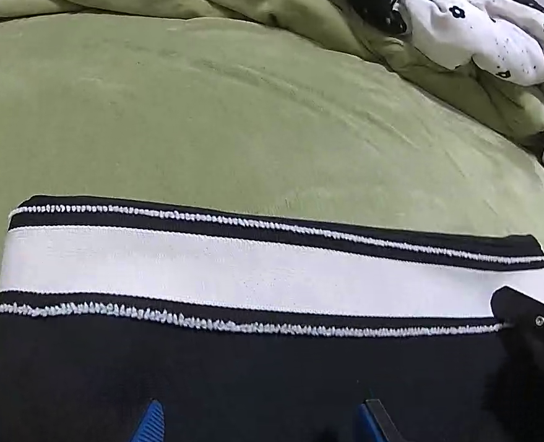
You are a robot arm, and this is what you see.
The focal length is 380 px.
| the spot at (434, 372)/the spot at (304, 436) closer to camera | The spot at (304, 436). |
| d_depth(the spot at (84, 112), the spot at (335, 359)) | 0.15 metres. |
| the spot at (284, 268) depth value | 0.14 metres. |
